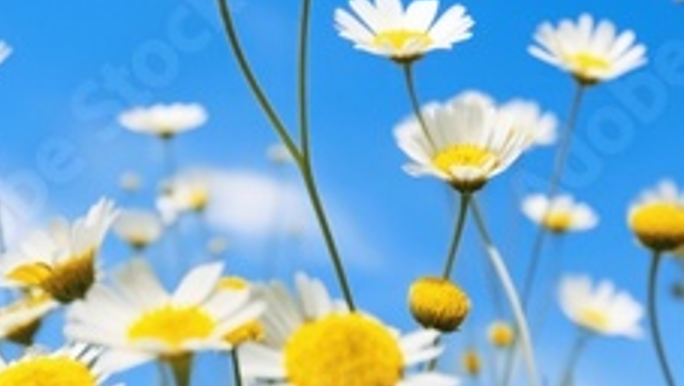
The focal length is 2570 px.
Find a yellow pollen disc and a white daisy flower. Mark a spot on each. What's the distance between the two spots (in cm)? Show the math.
Yellow pollen disc: pixel (345, 360), depth ≈ 35.0 cm
White daisy flower: pixel (335, 357), depth ≈ 35.0 cm
Offset across the image ≈ 0.1 cm
Depth offset = 35.0 - 35.0 = 0.0 cm
Straight-line distance = √(offset across the image² + depth offset²) = √(0.1² + 0.0²) = 0.1 cm
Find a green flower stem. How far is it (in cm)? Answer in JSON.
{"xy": [275, 116], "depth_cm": 38.7}
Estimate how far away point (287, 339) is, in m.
0.357
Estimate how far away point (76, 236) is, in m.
0.404
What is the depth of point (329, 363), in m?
0.349
